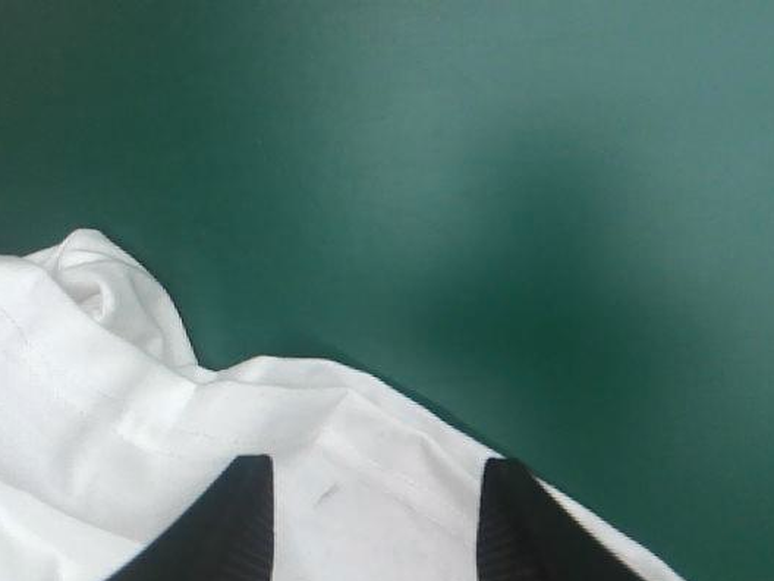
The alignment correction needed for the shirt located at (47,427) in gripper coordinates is 9.7 cm to the left and 3.4 cm down.
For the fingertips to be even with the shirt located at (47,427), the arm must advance 8.9 cm.
